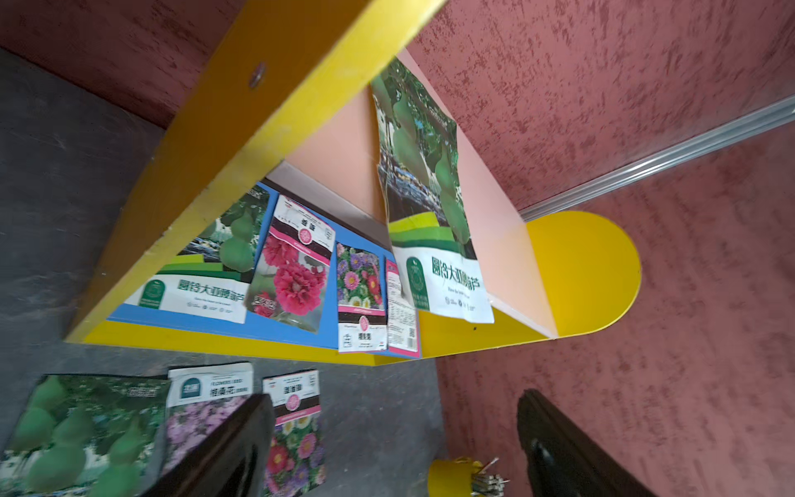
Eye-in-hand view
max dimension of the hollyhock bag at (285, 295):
168 millimetres
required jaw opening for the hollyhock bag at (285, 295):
106 millimetres
